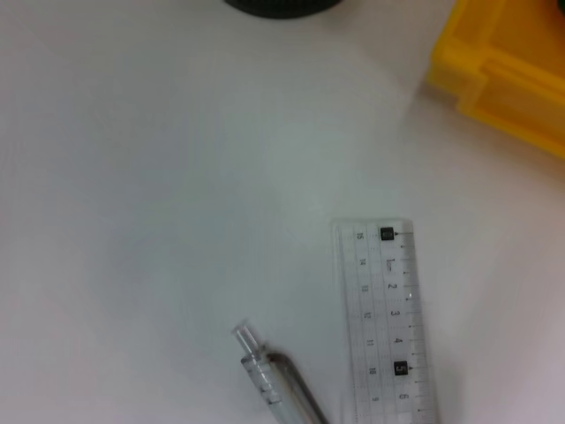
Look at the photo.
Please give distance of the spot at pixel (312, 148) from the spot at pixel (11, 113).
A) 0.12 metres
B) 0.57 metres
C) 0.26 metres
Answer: A
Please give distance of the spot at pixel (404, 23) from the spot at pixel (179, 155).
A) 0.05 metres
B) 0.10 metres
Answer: B
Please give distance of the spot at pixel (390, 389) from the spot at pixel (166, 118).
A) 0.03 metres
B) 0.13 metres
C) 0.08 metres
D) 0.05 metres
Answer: B
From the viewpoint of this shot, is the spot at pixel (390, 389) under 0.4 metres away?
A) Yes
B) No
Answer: A
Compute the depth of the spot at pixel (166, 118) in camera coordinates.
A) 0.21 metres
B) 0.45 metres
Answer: A
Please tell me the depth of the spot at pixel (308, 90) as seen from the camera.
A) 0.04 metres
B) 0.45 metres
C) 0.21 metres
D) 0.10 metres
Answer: C
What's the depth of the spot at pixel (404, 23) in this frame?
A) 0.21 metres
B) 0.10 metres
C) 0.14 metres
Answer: A
